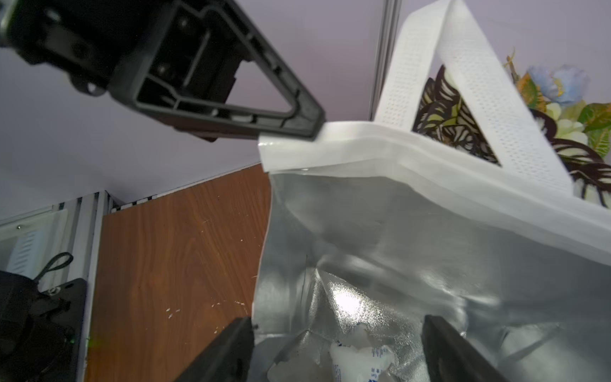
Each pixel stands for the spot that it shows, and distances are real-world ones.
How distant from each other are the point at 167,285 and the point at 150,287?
0.088 feet

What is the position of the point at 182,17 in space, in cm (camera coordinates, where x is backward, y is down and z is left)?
(-11.3, -7.2, 5.4)

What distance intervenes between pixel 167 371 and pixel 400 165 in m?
0.39

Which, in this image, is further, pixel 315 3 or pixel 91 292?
pixel 315 3

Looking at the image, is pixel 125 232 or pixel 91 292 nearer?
pixel 91 292

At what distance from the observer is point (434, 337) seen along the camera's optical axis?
3.21 inches

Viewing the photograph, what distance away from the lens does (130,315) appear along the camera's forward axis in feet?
1.27

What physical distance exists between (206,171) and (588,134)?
0.70 metres

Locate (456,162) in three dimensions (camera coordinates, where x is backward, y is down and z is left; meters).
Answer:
(-0.107, -0.013, -0.072)

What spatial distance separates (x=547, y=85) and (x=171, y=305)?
57.9cm

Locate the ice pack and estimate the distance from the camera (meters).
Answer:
[360, 368], 0.250 meters

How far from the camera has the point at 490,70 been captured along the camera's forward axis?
0.13 meters

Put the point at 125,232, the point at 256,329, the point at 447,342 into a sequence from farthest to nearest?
the point at 125,232 > the point at 256,329 > the point at 447,342

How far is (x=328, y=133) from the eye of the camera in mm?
121

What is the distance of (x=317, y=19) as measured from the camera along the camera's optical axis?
0.54 metres

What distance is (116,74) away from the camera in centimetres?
11.7

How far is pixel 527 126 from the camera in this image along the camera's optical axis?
125 millimetres

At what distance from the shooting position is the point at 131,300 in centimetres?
40.1
